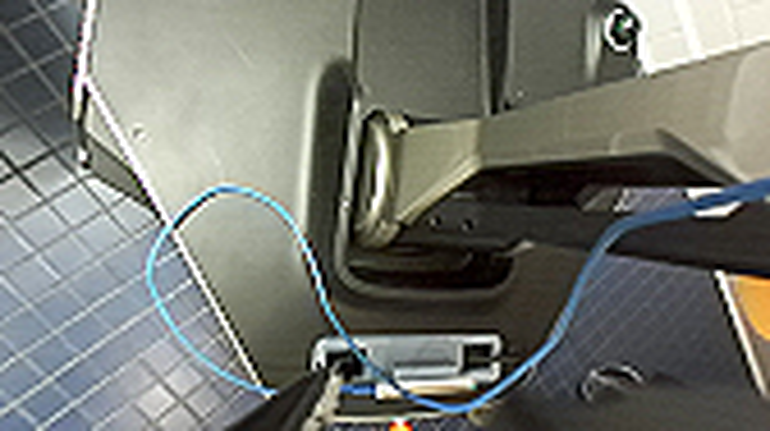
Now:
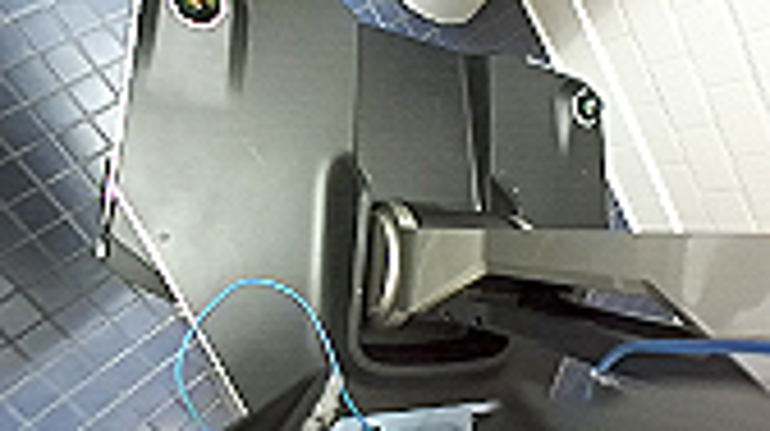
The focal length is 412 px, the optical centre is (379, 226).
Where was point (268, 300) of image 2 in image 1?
[248, 210]
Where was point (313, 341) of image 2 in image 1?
[297, 255]
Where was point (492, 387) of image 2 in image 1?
[488, 319]
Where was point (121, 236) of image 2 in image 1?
[93, 130]
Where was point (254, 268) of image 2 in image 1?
[236, 176]
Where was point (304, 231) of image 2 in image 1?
[292, 141]
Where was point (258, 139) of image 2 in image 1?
[245, 37]
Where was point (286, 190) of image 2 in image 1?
[274, 95]
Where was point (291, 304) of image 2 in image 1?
[274, 217]
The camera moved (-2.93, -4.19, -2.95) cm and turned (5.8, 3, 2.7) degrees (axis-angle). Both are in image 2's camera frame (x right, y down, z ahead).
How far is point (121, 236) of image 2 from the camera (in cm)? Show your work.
In image 1: (93, 130)
Lens distortion: small
Corrected for the turn = (93, 130) rotated by (-5.8, -3, -2.7) degrees = (62, 185)
Shift in x = 62 - 121 = -59 px
Pixels from centre = 62 - 379 = -317 px
Depth = (focal length · move right - pixels from centre · move ahead) / shift = (412 · (-2.93) - (-317) · (-2.95)) / (-59) = (-1207.16 - 935.15) / (-59) = -2142.31 / (-59) = 36.3 cm
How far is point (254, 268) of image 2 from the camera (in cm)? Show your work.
In image 1: (236, 176)
Lens distortion: small
Corrected for the turn = (236, 176) rotated by (-5.8, -3, -2.7) degrees = (211, 225)
Shift in x = 211 - 254 = -43 px
Pixels from centre = 211 - 379 = -168 px
Depth = (focal length · move right - pixels from centre · move ahead) / shift = (412 · (-2.93) - (-168) · (-2.95)) / (-43) = (-1207.16 - 495.6) / (-43) = -1702.76 / (-43) = 39.6 cm
